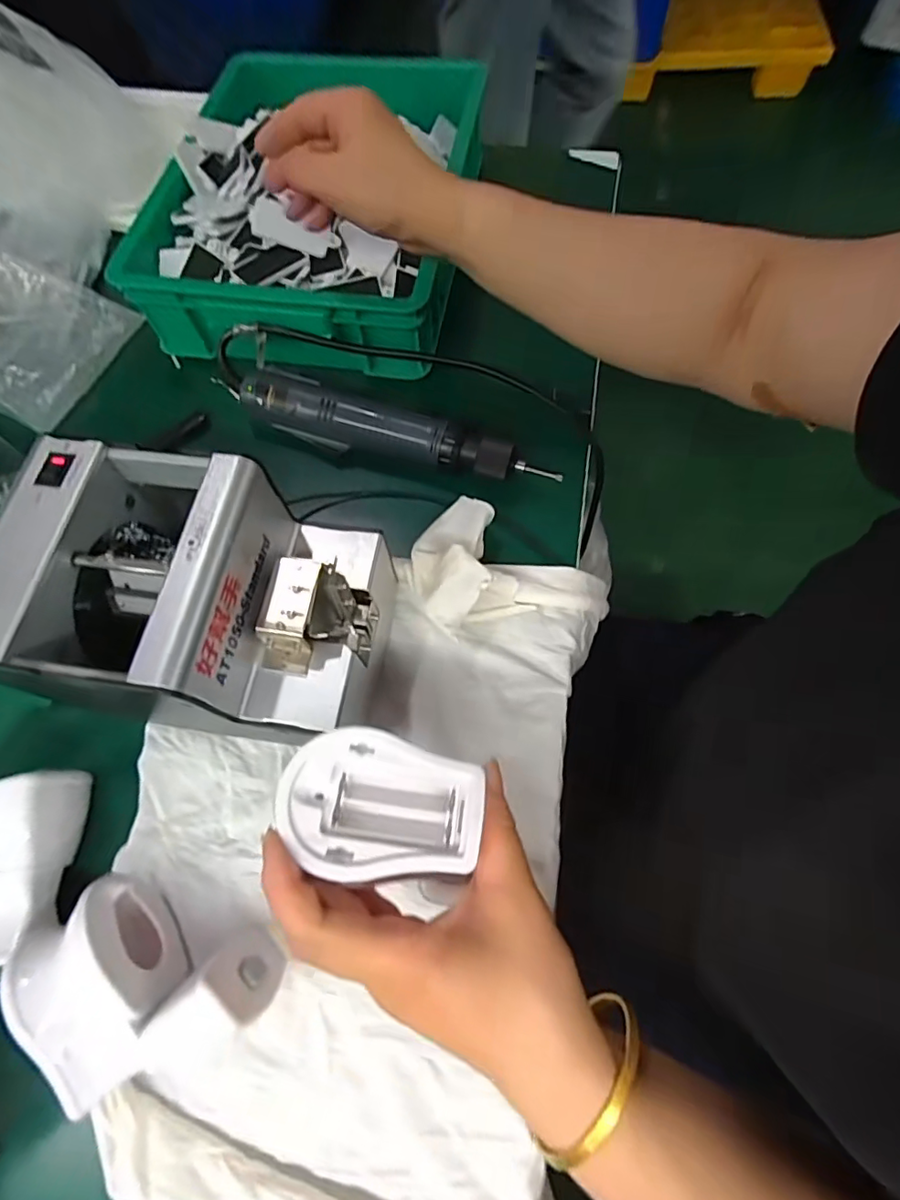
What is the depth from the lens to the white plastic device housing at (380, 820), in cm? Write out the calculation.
Edge pixels: (273, 810), (484, 810)
Real size across the line of sight ≈ 9.5 cm
Size in the image = 484 - 273 = 211 px
Focal length ≈ 540 px
Depth = focal length · real size / size in the image = 540 · 9.5 / 211 = 24.3 cm
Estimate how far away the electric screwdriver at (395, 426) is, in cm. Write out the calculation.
Edge pixels: (239, 385), (560, 481)
Real size across the line of sight ≈ 26.8 cm
Size in the image = √((560 - 239)² + (481 - 385)²) = 335 px
Depth = focal length · real size / size in the image = 540 · 26.8 / 335 = 43.2 cm
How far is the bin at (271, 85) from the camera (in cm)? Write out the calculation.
Edge pixels: (105, 271), (453, 271)
Real size across the line of sight ≈ 32.3 cm
Size in the image = 453 - 105 = 348 px
Depth = focal length · real size / size in the image = 540 · 32.3 / 348 = 50.1 cm
